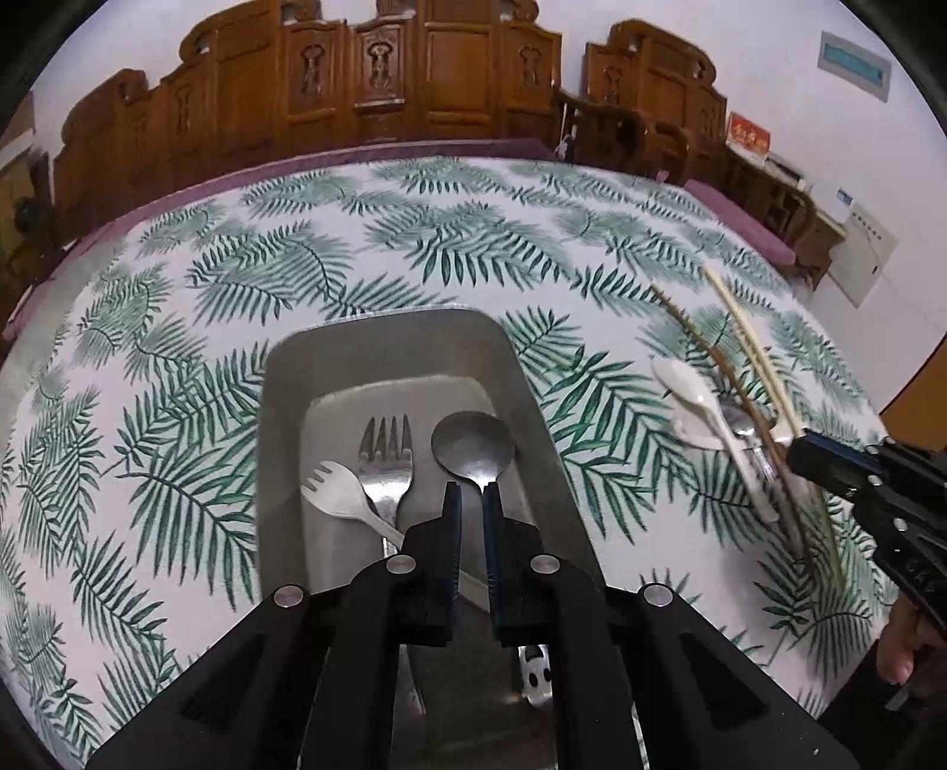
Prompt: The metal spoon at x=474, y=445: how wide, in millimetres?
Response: Approx. 44 millimetres

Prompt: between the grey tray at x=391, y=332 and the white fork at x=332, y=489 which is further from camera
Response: The grey tray

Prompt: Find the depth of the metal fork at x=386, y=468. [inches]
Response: Approx. 7.2 inches

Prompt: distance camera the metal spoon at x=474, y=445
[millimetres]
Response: Approx. 194 millimetres

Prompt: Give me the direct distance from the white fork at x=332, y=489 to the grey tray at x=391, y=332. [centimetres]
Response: Approx. 8.8 centimetres

